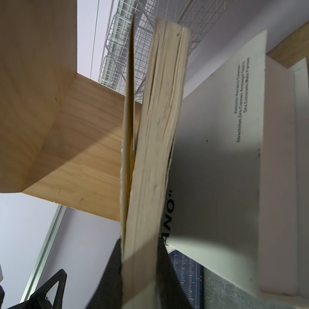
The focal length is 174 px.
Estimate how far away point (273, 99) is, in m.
0.116
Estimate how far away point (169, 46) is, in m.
0.073
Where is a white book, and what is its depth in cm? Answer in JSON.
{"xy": [222, 160], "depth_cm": 12.4}
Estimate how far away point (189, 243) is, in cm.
13.0
